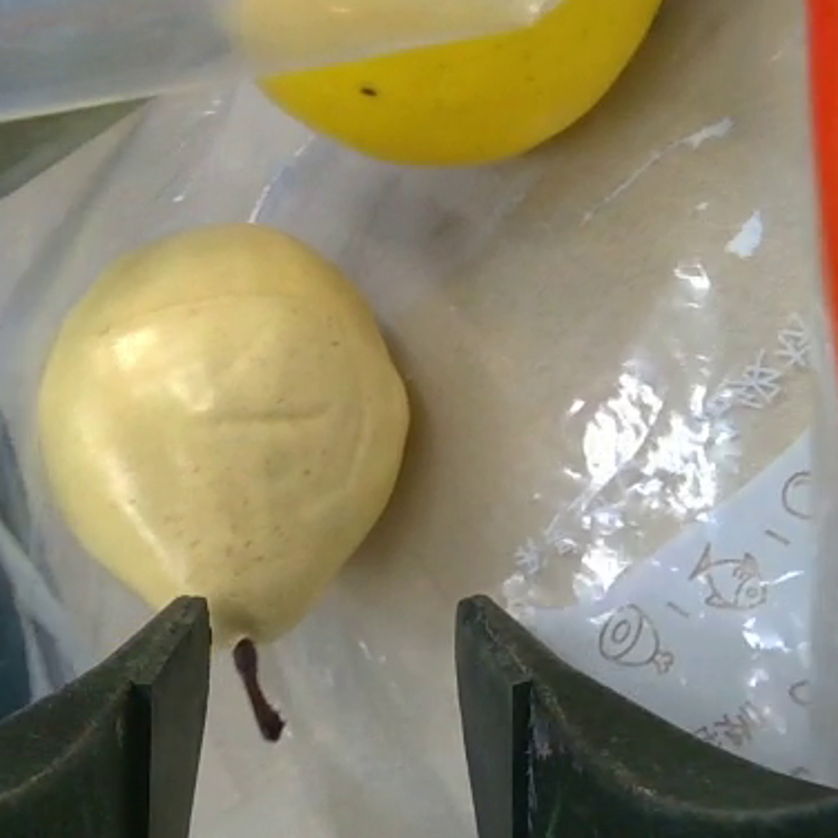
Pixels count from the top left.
Q: Picture this frame reflected across its vertical center line. On which side of the yellow fruit at pixel (x=458, y=63), right or left, does the pear land?
(a) left
(b) right
A: (b) right
Q: Drawing a vertical line through the pear, how many of the yellow fruit at pixel (x=458, y=63) and the pear lie strictly to its right in the picture: none or one?
(a) none
(b) one
A: (b) one
Q: Calling sorted(objects, key=lambda o: o.y) on pixel coordinates with y pointing down, which is first, the pear or the yellow fruit at pixel (x=458, y=63)?
(a) the yellow fruit
(b) the pear
A: (a) the yellow fruit
